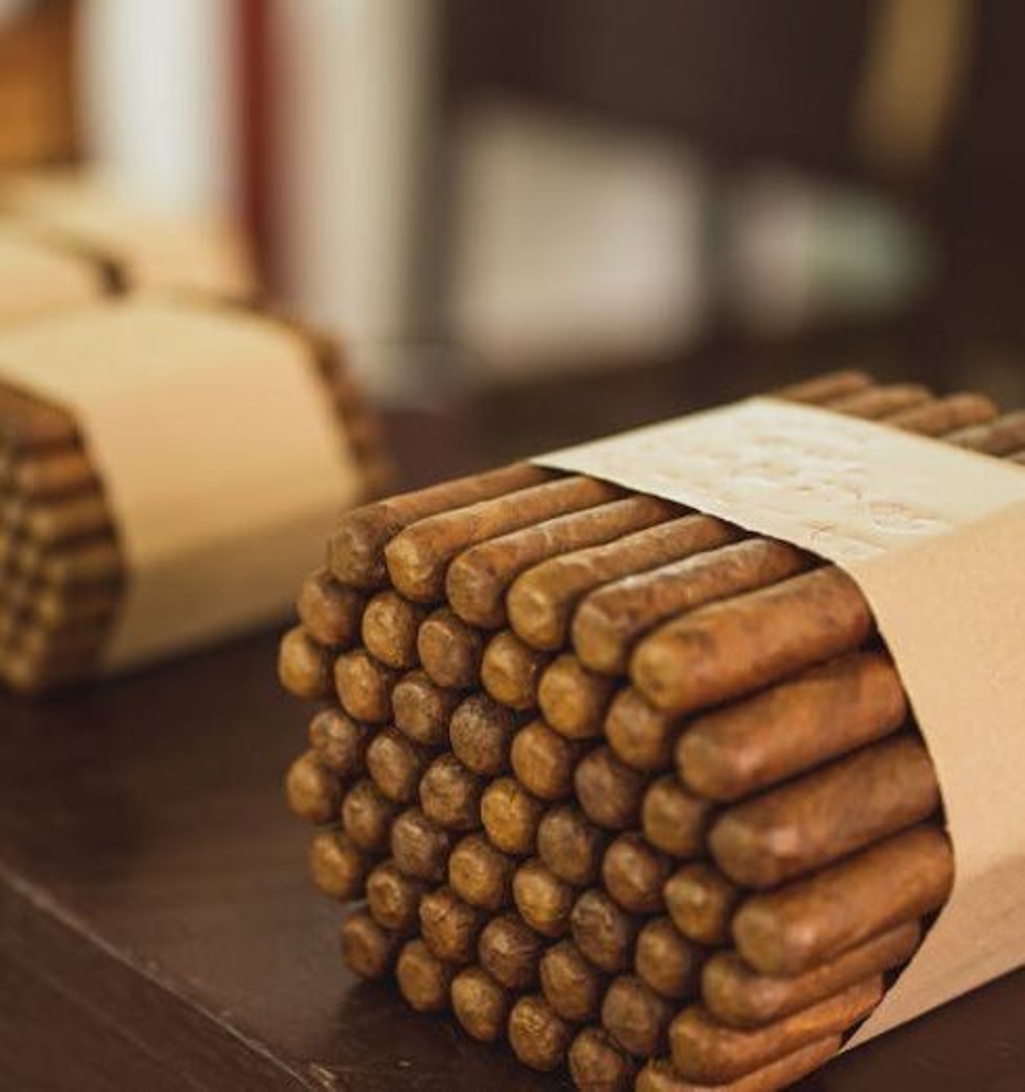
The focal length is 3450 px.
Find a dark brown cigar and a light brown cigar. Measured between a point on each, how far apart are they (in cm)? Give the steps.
Dark brown cigar: at (825, 814), depth: about 64.4 cm
Light brown cigar: at (752, 641), depth: about 64.8 cm
Gap across the image: about 3.5 cm
Depth gap = 64.8 - 64.4 = 0.4 cm
Total distance = sqrt(gap across the image^2 + depth gap^2) = sqrt(3.5^2 + 0.4^2) = 3.5 cm
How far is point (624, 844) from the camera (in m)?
0.659
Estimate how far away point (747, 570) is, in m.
0.678
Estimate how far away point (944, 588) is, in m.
0.681
